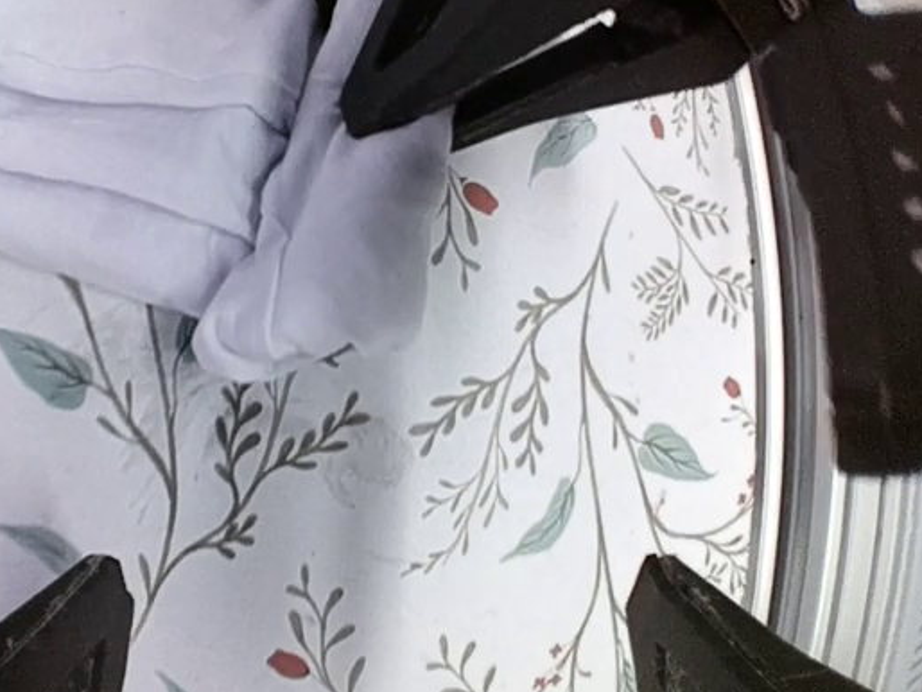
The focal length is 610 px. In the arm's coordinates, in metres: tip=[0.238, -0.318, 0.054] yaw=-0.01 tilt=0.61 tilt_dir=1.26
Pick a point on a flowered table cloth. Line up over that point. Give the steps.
Flowered table cloth: pixel (402, 540)
Spot straight below the gripper: (340, 526)
Error right in the picture ≈ 0.016 m
Error up in the picture ≈ -0.005 m
Picture right, in the arm's axes = (cos(yaw), sin(yaw)) = (cos(-0.01), sin(-0.01)) = (1.000, -0.010)
Picture up, in the arm's axes = (-sin(yaw), cos(yaw)) = (0.010, 1.000)
Move = error right × picture right + error up × picture up = 0.016 × (1.000, -0.010) + (-0.005) × (0.010, 1.000) = (0.016, -0.005) m
New position = tip + move = (0.238, -0.318) + (0.016, -0.005) = (0.254, -0.323) m
Distance to move = √(0.016² + (-0.005)²) = 0.017 m
Already lined up (within 0.02 m)? 0.017 < 0.02, so yes
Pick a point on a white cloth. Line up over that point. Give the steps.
White cloth: pixel (106, 108)
Spot straight below the gripper: (340, 526)
Error right in the picture ≈ -0.056 m
Error up in the picture ≈ 0.096 m
Picture right, in the arm's axes = (cos(yaw), sin(yaw)) = (cos(-0.01), sin(-0.01)) = (1.000, -0.010)
Picture up, in the arm's axes = (-sin(yaw), cos(yaw)) = (0.010, 1.000)
Move = error right × picture right + error up × picture up = -0.056 × (1.000, -0.010) + 0.096 × (0.010, 1.000) = (-0.055, 0.097) m
New position = tip + move = (0.238, -0.318) + (-0.055, 0.097) = (0.183, -0.221) m
Distance to move = √((-0.055)² + 0.097²) = 0.112 m
Already lined up (within 0.02 m)? 0.112 ≥ 0.02, so no
